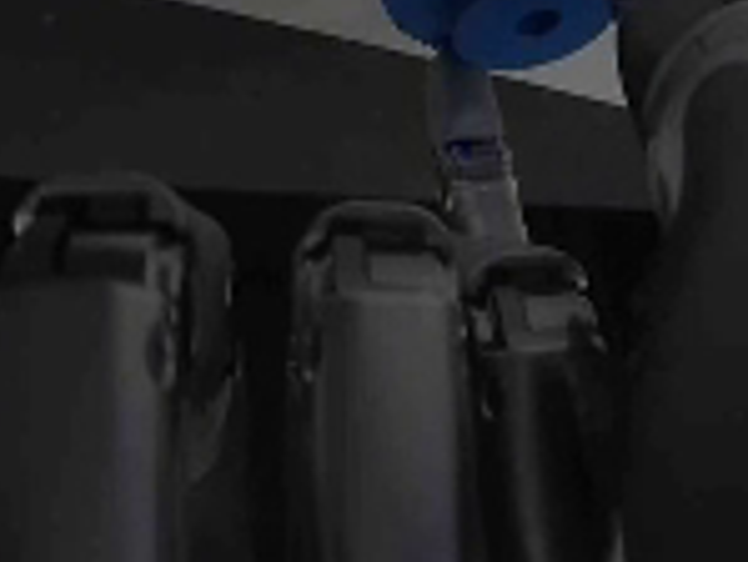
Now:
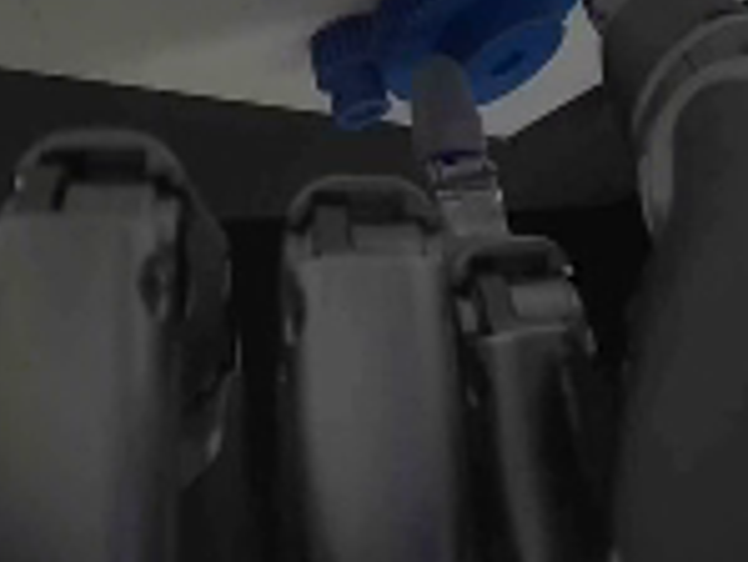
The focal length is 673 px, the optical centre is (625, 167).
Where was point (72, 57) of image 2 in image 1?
[582, 84]
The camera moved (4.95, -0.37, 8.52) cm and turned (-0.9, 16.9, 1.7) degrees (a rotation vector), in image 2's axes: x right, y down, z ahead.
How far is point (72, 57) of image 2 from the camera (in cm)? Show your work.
Match in image 1: (582, 84)
Lens distortion: too large to triangulate
Depth ≈ 12.5 cm
